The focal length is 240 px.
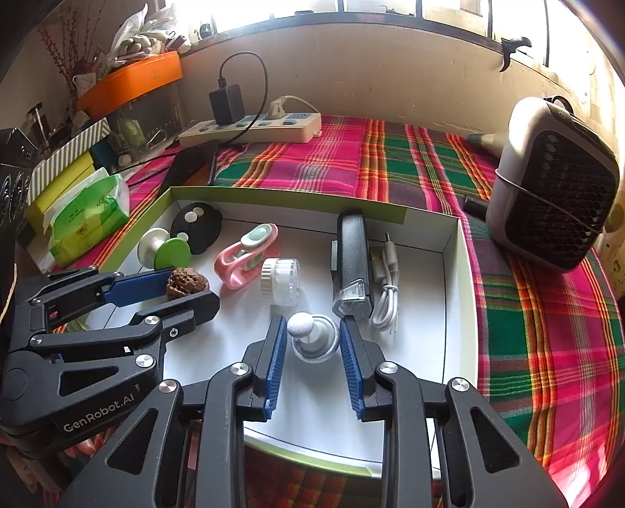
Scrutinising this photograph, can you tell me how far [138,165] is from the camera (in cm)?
36.0

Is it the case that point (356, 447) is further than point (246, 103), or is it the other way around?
point (246, 103)

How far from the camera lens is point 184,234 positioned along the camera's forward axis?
0.545 ft

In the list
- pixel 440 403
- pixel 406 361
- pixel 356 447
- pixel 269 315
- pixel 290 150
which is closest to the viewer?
pixel 440 403

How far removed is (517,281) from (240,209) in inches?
9.20

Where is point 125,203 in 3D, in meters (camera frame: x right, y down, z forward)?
(-0.229, -0.072, 0.226)

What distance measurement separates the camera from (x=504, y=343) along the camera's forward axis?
11.1 cm

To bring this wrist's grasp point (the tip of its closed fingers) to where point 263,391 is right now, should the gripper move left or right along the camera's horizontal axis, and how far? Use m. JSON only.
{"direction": "left", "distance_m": 0.017}

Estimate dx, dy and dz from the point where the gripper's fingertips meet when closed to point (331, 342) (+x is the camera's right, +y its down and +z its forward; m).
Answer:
(0.009, 0.002, -0.019)

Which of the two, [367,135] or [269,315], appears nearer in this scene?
[269,315]

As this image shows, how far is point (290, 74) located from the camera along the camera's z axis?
365mm

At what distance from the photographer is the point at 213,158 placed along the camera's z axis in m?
0.277

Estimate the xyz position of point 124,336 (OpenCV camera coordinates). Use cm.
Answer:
(-8.0, 3.2, 7.7)

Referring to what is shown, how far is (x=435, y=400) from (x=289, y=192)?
147 mm

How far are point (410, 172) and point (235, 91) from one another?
0.302 meters

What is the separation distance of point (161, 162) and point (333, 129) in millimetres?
301

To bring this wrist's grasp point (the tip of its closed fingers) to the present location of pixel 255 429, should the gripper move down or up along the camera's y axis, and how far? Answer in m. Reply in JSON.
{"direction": "down", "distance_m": 0.048}

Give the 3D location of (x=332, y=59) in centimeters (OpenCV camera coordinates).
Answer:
(3.9, -37.2, 32.6)

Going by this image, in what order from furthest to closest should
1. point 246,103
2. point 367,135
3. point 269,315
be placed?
1. point 246,103
2. point 367,135
3. point 269,315

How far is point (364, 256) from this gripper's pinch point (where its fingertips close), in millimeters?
48

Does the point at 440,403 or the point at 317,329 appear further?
the point at 317,329

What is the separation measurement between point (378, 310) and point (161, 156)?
45.7cm

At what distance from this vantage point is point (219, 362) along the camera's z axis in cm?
12.2

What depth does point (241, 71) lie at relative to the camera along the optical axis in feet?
1.216

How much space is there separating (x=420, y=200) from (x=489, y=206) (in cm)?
6.7

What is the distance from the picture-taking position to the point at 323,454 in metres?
0.088

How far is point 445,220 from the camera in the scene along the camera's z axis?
137mm
